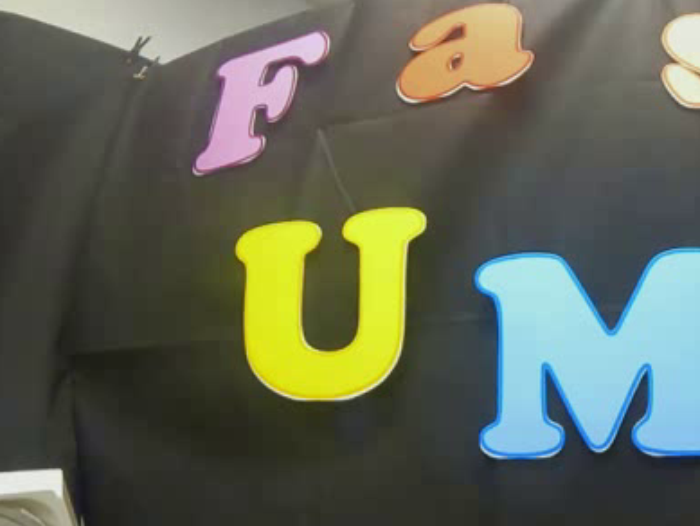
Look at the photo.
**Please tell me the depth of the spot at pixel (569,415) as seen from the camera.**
About 0.657 m from the camera.

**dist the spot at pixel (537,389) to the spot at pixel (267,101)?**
Estimated: 0.762 m.

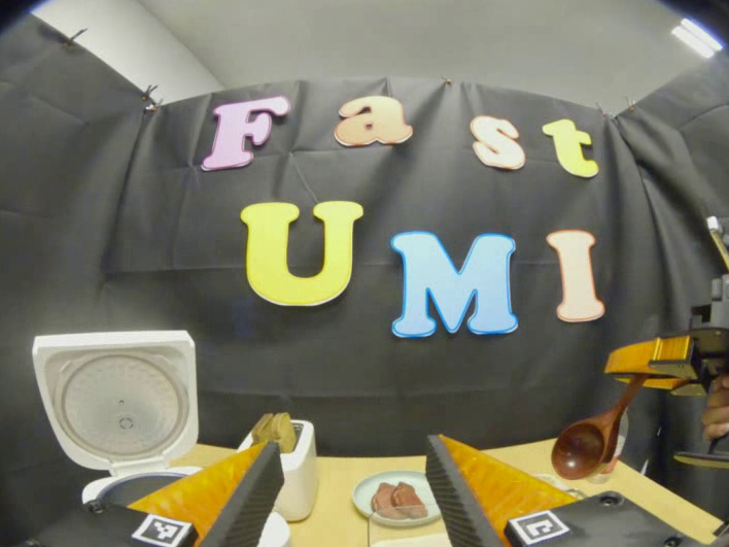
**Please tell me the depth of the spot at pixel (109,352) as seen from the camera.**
About 0.329 m from the camera.

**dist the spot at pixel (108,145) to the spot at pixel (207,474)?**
Estimated: 1.300 m.

